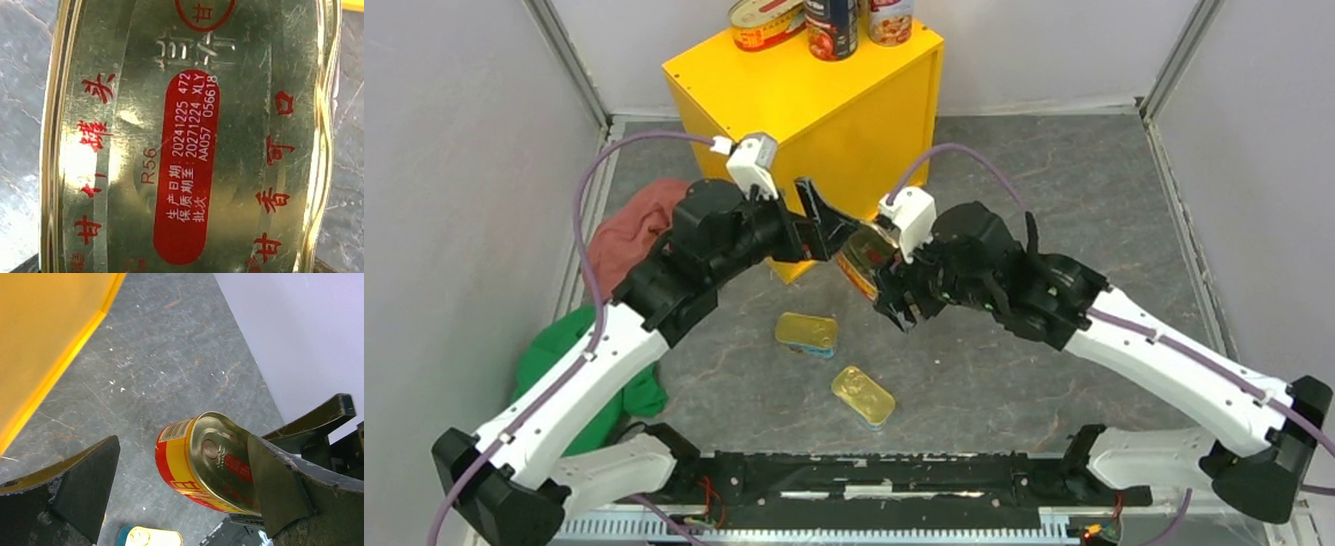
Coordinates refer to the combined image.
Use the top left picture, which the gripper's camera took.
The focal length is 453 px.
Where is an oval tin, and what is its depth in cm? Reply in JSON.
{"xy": [193, 181], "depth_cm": 11.2}
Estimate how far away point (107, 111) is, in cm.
11.2
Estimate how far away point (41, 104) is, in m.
0.401
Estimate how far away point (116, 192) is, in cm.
11.2
